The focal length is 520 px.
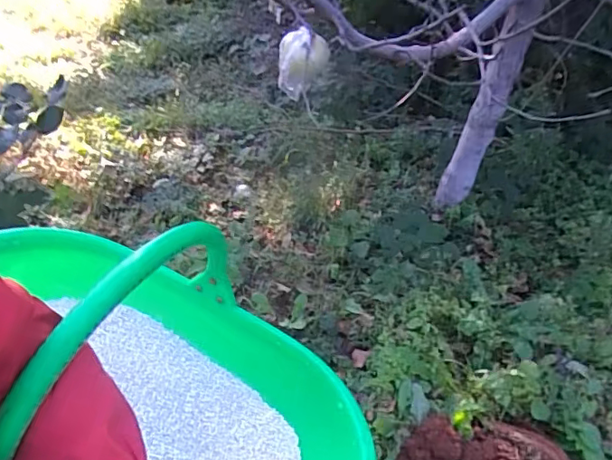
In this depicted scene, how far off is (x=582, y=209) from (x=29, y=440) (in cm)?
215.4

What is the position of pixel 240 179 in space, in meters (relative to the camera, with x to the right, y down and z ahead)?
(-0.267, -0.203, 2.107)

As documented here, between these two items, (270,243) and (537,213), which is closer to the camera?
(270,243)

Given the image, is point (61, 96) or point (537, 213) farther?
point (537, 213)

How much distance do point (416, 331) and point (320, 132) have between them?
1.284m

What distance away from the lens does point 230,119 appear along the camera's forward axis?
2.474 metres

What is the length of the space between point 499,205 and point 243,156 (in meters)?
1.065

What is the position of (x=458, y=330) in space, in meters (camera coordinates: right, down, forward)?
(0.426, 0.279, 1.471)

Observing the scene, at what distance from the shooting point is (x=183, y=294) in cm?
65.4

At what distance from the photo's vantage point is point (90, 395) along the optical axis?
0.386 m

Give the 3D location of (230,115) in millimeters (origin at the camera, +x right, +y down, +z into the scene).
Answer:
(-360, -547, 2497)

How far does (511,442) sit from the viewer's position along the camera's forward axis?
120.0 centimetres

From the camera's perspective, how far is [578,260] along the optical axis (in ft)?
6.046

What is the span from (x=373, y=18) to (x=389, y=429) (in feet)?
5.680

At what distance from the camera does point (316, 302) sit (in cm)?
154.0

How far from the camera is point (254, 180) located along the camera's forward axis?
82.67 inches

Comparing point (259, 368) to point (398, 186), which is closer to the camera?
point (259, 368)

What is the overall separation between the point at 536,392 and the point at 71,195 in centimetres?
171.2

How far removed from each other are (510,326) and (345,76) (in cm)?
150.4

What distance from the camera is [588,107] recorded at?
8.143 feet

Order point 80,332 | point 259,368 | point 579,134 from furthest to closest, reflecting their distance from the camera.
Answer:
point 579,134 > point 259,368 > point 80,332

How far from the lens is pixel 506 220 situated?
80.52 inches

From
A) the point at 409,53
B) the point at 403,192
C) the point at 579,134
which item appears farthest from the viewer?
the point at 579,134
